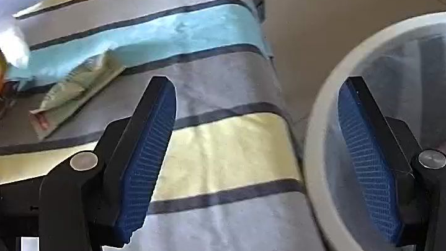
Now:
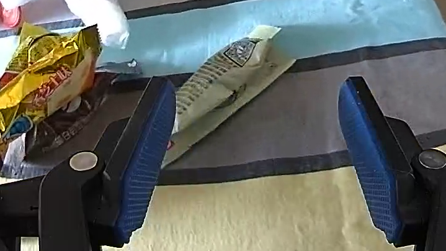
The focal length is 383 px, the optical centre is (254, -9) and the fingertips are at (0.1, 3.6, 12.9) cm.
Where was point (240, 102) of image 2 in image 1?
[88, 95]
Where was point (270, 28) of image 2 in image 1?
[110, 46]
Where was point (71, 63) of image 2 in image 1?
out of view
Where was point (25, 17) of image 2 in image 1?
out of view
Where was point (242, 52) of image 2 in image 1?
[92, 62]
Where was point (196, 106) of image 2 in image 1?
[56, 96]
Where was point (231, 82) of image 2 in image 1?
[82, 81]
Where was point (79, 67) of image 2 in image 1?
out of view
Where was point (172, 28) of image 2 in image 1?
[59, 53]
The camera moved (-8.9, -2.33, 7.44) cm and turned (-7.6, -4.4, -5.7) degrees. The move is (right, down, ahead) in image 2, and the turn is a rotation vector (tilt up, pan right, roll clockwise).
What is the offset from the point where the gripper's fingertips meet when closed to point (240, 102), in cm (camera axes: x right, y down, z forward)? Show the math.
Match in image 1: (88, 95)
Lens distortion: too large to triangulate
Estimated depth ≈ 16.8 cm
Right of the camera = (x - centre x) * depth / focal length = (240 - 254) * 16.8 / 383 = -0.6 cm
Down from the camera = (y - centre y) * depth / focal length = (102 - (-9)) * 16.8 / 383 = 4.9 cm
Offset = (right, down, depth) - fingertips = (-0.6, 4.9, 16.8) - (0.1, 3.6, 12.9) = (-0.7, 1.3, 3.9) cm
Between the fingers? no
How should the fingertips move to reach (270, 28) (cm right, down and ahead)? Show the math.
Match in image 1: (110, 46)
Lens distortion: too large to triangulate
Estimated depth ≈ 18.6 cm
Right of the camera = (x - centre x) * depth / focal length = (270 - 254) * 18.6 / 383 = 0.8 cm
Down from the camera = (y - centre y) * depth / focal length = (28 - (-9)) * 18.6 / 383 = 1.8 cm
Offset = (right, down, depth) - fingertips = (0.8, 1.8, 18.6) - (0.1, 3.6, 12.9) = (0.7, -1.8, 5.7) cm
Between the fingers? no
